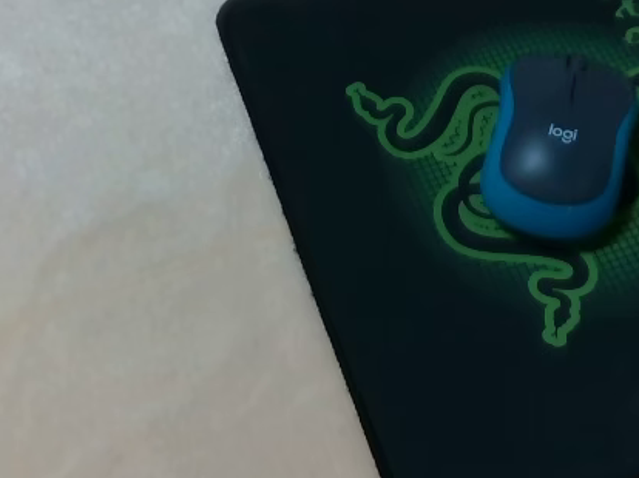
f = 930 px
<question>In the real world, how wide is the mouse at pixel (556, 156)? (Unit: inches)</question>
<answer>My estimate is 2.1 inches.</answer>
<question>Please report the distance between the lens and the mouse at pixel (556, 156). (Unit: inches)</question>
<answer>Its depth is about 14.4 inches.</answer>
